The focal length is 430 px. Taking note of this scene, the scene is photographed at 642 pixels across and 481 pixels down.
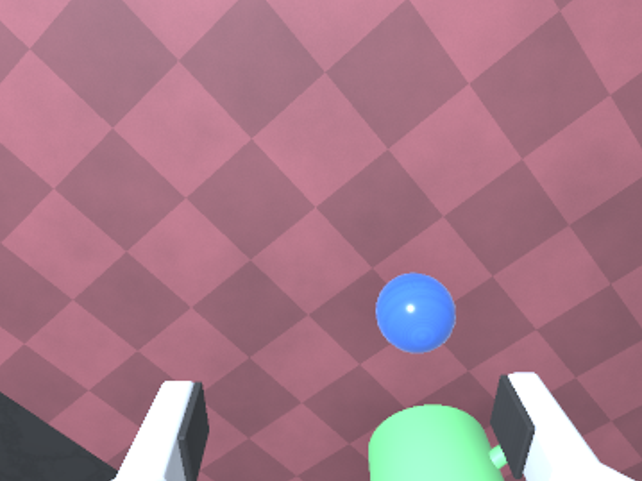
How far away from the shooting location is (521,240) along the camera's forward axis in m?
0.23

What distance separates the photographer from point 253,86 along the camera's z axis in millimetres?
194

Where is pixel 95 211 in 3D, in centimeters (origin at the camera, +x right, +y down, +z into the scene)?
(-11.6, -1.5, 22.2)

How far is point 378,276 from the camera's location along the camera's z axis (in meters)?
0.24

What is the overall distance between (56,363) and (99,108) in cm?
16.0

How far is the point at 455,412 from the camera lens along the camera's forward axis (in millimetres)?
274

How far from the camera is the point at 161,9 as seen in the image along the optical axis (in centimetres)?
18.0

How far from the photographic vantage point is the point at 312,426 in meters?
0.29

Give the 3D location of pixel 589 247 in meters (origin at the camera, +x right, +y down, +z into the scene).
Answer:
(0.142, 0.003, 0.227)

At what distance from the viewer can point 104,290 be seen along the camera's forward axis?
243mm

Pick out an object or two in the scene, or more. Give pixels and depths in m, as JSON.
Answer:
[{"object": "ball", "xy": [415, 313], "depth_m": 0.203}]

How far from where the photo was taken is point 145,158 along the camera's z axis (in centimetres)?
20.9

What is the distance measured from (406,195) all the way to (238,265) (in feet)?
0.32

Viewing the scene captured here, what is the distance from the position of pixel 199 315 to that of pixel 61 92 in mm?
133
